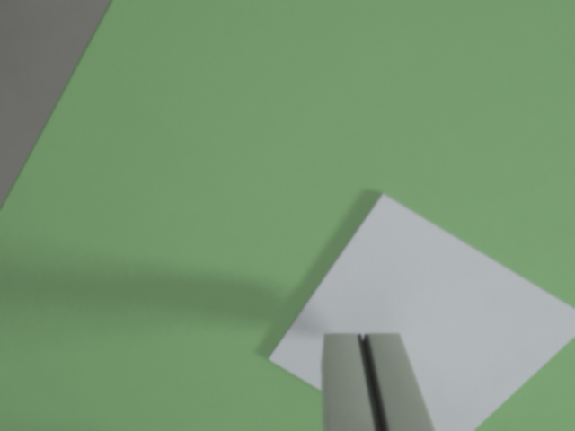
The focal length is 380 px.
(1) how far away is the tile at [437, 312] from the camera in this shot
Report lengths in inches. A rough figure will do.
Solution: 5 inches
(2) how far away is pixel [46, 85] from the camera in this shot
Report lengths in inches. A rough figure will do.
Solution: 43 inches
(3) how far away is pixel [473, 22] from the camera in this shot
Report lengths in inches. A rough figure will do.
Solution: 4 inches
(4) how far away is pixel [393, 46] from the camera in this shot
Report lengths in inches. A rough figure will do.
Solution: 4 inches
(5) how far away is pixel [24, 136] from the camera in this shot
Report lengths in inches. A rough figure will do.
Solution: 45 inches
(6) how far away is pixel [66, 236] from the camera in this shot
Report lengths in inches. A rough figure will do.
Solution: 6 inches
